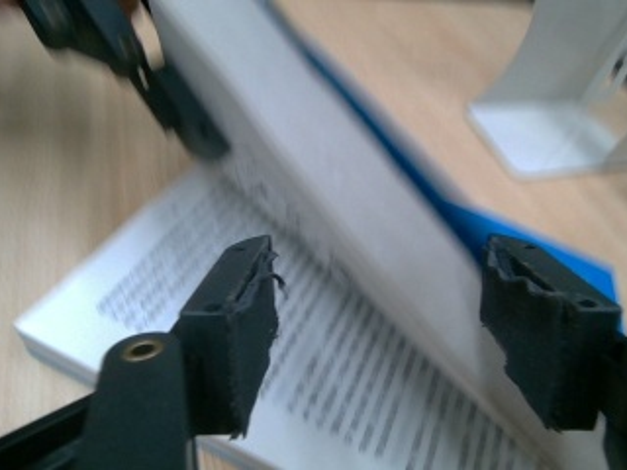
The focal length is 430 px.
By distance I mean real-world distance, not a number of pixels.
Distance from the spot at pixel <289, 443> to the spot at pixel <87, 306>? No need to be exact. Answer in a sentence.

The straight-line distance between the spot at pixel <87, 306> and the spot at pixel <289, 443> is 0.11m.

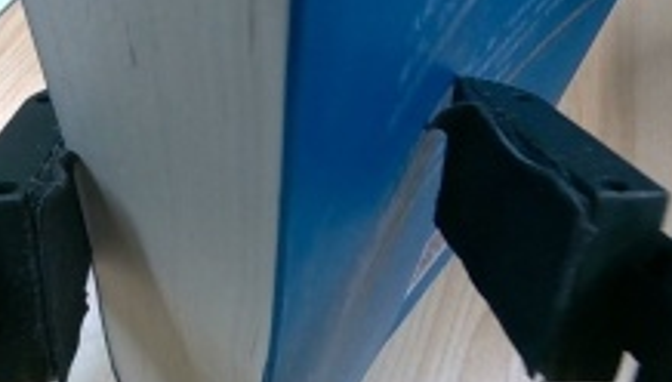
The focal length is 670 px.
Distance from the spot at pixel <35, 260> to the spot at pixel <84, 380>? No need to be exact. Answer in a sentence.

The straight-line distance between the spot at pixel <84, 380> and the spot at pixel <35, 260> is 0.12m.

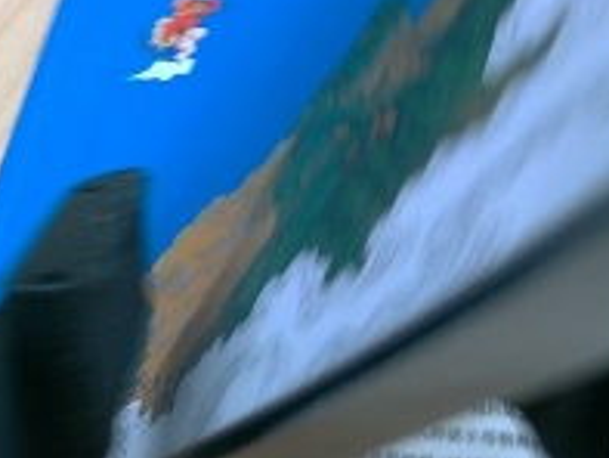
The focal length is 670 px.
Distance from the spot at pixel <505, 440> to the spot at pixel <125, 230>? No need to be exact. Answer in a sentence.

The straight-line distance between the spot at pixel <125, 230> and the spot at pixel <505, 440> is 0.12m.

